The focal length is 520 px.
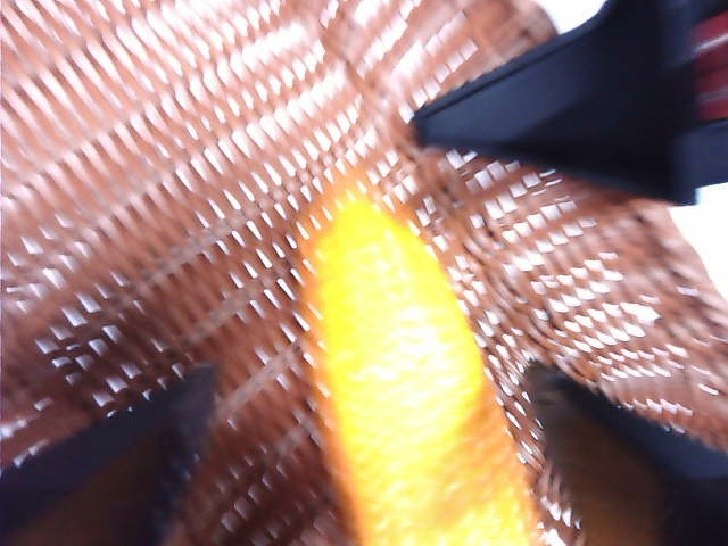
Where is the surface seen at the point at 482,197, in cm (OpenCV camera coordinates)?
(3.7, -2.6, 17.3)

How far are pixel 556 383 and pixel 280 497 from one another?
0.257ft

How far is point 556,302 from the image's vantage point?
0.18 m

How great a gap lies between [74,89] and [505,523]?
0.14m

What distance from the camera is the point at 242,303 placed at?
143mm

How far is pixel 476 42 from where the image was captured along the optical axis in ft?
0.54

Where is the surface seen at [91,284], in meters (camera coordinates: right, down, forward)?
(-0.071, 0.003, 0.131)

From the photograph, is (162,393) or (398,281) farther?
(398,281)

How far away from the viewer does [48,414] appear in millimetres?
121

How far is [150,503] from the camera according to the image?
0.07 m

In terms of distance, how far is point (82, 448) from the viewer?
2.62 inches

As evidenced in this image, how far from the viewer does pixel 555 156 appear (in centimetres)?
15.6

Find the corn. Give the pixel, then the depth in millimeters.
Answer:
(410,388), 99 millimeters

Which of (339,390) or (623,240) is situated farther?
(623,240)

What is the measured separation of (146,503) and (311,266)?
0.06 meters

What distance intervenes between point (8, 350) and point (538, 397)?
11.7 cm

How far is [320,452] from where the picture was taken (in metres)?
0.14
